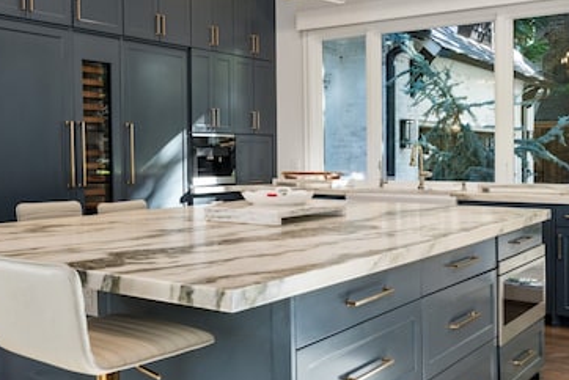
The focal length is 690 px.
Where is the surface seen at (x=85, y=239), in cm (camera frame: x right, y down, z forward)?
(-64, 16, 218)

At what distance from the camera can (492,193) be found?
4856 millimetres

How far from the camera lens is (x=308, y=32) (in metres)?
6.27

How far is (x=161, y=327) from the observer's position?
5.77 ft

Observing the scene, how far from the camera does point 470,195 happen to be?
15.9 ft

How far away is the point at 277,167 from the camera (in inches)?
256

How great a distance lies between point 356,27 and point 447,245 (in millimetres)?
4114

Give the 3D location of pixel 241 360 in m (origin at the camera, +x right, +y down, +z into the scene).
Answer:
(-0.11, 0.42, 1.72)

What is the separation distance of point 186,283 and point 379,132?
4689 mm

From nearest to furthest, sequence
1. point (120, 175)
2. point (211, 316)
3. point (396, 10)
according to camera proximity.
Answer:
point (211, 316)
point (120, 175)
point (396, 10)

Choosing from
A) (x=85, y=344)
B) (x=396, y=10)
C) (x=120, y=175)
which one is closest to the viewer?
(x=85, y=344)

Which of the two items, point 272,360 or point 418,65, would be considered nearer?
point 272,360

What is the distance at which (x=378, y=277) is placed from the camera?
203 cm

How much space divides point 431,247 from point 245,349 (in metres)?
0.73

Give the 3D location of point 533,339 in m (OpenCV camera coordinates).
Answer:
(1.17, 0.71, 3.39)

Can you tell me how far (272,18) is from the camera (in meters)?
6.37

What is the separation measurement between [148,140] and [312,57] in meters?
1.99

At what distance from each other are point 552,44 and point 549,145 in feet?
2.44

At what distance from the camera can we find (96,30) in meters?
4.52

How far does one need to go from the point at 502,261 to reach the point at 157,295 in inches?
75.4

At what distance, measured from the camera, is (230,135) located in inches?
232

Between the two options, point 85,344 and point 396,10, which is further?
point 396,10
